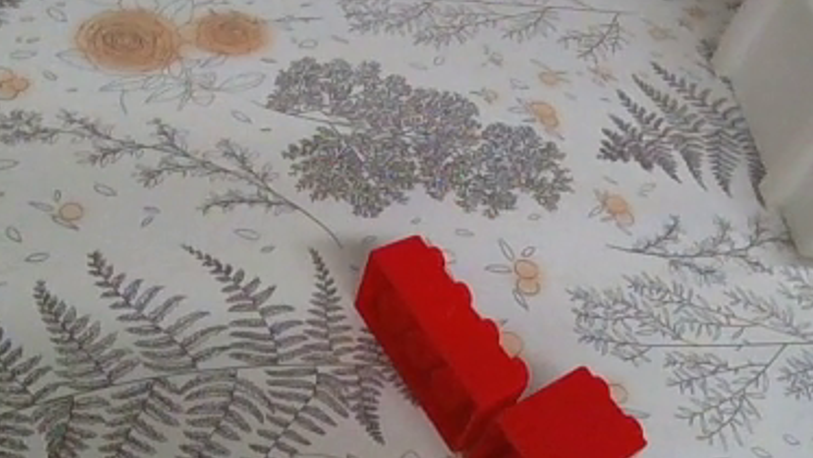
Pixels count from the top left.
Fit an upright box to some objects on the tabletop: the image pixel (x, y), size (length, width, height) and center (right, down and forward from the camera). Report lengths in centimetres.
red toy brick: [450, 358], [6.4, 2.3, 3.2], [0.9, 3.9, 27.5] cm

